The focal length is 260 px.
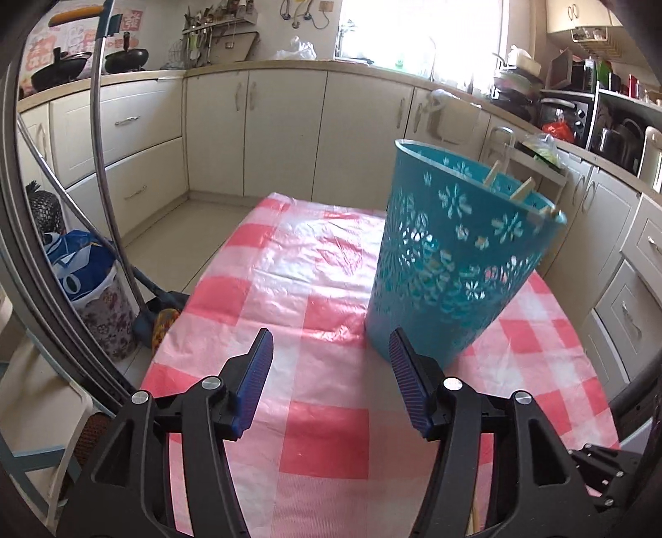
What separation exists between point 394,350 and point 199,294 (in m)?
0.193

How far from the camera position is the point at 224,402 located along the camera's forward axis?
69mm

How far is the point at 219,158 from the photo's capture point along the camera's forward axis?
115.9 centimetres

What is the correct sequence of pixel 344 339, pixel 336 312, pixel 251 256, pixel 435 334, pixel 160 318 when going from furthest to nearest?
pixel 160 318 > pixel 251 256 > pixel 336 312 > pixel 344 339 > pixel 435 334

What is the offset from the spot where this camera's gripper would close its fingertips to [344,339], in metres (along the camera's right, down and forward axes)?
(0.014, 0.026, 0.085)

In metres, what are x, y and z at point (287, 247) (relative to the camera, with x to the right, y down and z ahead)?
(-0.051, -0.027, 0.308)

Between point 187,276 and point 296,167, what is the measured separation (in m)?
0.703

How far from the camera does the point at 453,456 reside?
44mm

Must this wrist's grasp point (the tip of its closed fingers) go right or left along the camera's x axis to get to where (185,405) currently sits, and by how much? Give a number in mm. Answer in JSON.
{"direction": "left", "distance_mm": 44}

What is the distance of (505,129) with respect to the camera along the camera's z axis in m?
0.721

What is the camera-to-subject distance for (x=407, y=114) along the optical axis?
3.001 ft

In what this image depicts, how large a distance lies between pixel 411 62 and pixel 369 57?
0.875 feet

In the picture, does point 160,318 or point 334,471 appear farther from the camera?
point 160,318

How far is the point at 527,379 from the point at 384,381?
0.540 feet

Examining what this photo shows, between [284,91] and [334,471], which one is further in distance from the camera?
[284,91]

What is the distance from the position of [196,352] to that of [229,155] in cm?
123.5

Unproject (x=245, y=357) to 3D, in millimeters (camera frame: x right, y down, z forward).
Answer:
(-33, 35, 92)

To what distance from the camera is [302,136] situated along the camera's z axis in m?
1.052

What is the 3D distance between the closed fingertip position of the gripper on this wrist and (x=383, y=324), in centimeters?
7.6

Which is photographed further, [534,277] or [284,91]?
[284,91]

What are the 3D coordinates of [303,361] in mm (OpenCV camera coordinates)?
(-20, 73, 192)

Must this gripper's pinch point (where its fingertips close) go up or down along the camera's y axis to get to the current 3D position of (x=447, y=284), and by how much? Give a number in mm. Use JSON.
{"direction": "up", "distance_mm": 26}

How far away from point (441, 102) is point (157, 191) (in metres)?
1.352

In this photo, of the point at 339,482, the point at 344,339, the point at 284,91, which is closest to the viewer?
the point at 339,482

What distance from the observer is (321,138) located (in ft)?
3.427

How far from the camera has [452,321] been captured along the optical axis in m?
0.148

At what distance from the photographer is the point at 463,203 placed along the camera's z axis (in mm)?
107
